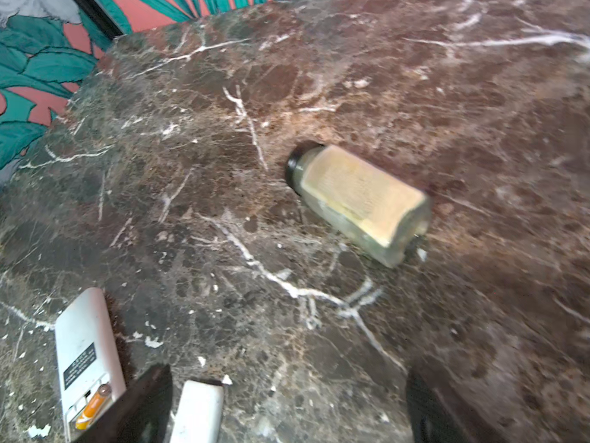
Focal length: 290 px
<question>How far is the label at x=86, y=358 from where the picture was taken in millimeters? Tell me briefly.</question>
<answer>Its depth is about 258 mm.</answer>
<question>to reach the label at x=86, y=358 do the jaws go right? Answer yes or no.</question>
<answer>no</answer>
